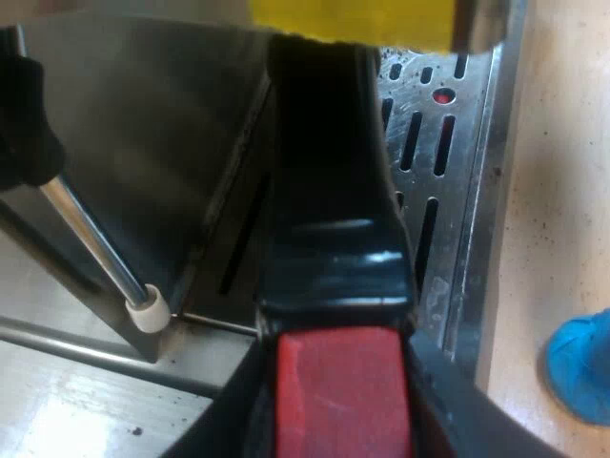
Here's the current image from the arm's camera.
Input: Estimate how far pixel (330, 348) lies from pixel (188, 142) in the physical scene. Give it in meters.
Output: about 0.165 m
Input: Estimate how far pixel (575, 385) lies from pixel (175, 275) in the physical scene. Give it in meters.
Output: about 0.180 m
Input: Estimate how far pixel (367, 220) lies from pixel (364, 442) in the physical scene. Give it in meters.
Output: about 0.035 m
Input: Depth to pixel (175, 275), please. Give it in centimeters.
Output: about 24.6 cm
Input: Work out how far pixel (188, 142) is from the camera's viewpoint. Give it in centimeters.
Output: about 23.4 cm
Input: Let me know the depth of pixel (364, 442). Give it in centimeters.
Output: about 8.4 cm
